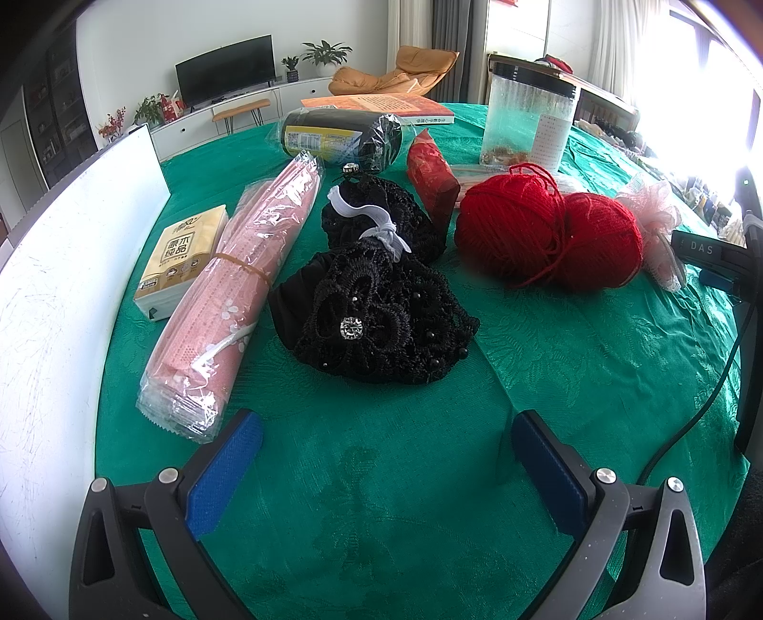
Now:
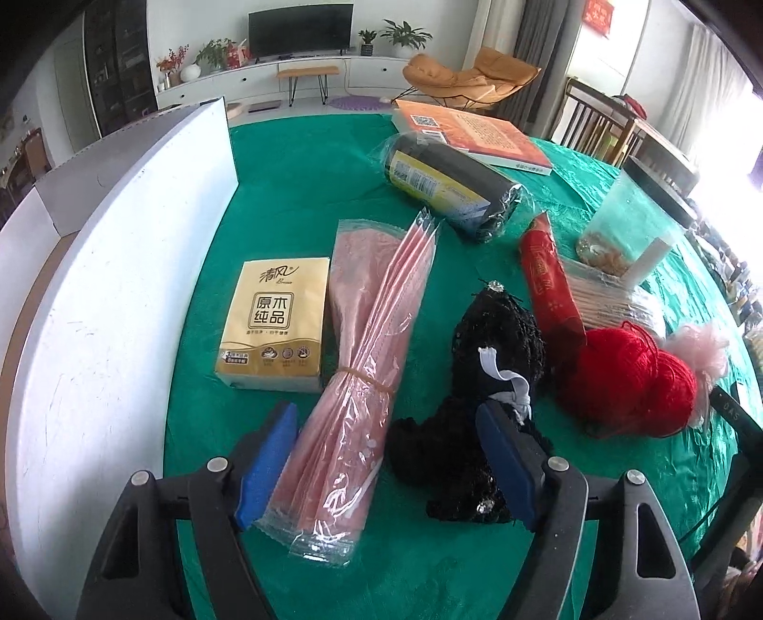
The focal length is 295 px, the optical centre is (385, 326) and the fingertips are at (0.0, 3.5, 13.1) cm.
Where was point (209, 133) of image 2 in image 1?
[137, 153]
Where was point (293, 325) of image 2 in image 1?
[191, 249]
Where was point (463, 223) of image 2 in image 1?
[347, 159]
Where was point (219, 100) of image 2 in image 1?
[143, 128]
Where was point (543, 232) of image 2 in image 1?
[424, 143]
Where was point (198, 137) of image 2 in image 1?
[127, 155]
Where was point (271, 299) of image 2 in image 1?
[178, 240]
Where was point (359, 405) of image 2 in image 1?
[222, 278]
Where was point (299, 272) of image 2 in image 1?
[201, 218]
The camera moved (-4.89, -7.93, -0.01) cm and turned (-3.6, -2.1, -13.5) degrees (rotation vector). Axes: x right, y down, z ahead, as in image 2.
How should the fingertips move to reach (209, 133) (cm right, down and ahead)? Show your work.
In image 1: (137, 153)
Lens distortion: too large to triangulate
Depth ≈ 16.0 cm
Right of the camera ≈ -13.7 cm
Down from the camera ≈ -15.0 cm
Offset = (right, down, depth) - fingertips = (-13.7, -15.0, 16.0) - (0.0, 3.5, 13.1) = (-13.7, -18.5, 2.9) cm
Between the fingers? no
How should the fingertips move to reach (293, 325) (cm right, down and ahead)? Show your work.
In image 1: (191, 249)
Lens distortion: too large to triangulate
Depth ≈ 14.2 cm
Right of the camera ≈ -4.6 cm
Down from the camera ≈ 0.0 cm
Offset = (right, down, depth) - fingertips = (-4.6, 0.0, 14.2) - (0.0, 3.5, 13.1) = (-4.6, -3.5, 1.1) cm
Between the fingers? no
